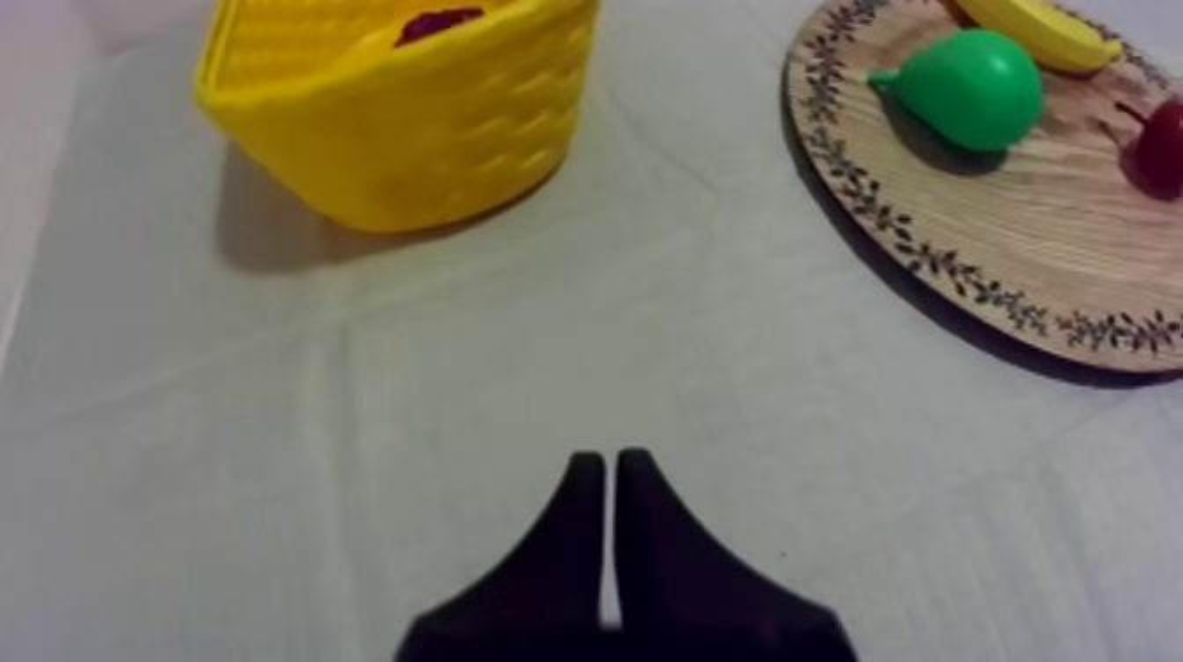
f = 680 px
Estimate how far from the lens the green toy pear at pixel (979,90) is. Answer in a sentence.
I'd say 0.277 m.
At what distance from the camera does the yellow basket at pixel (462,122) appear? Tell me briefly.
Somewhere near 0.270 m.
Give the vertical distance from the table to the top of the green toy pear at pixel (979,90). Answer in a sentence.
It reaches 0.062 m.
